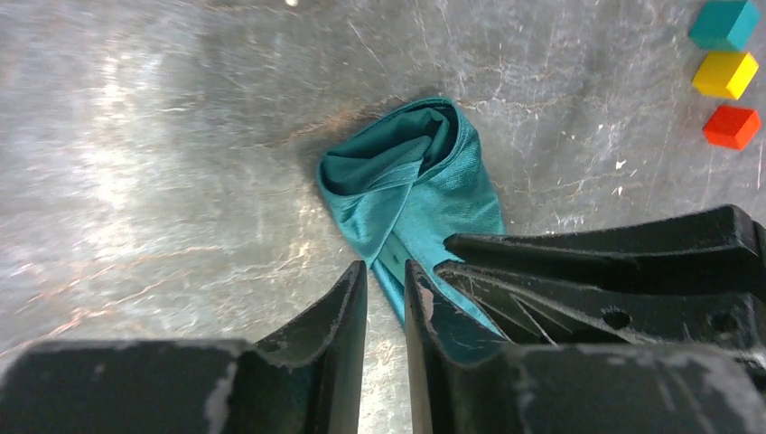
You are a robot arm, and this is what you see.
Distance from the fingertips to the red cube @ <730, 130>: 33.9 cm.
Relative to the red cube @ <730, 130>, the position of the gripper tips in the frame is lower.
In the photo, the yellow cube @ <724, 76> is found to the right of the gripper.
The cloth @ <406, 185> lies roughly 4.9 cm from the fingertips.
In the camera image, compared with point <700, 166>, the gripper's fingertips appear lower.
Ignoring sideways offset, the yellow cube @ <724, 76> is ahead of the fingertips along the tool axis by 17.6 cm.
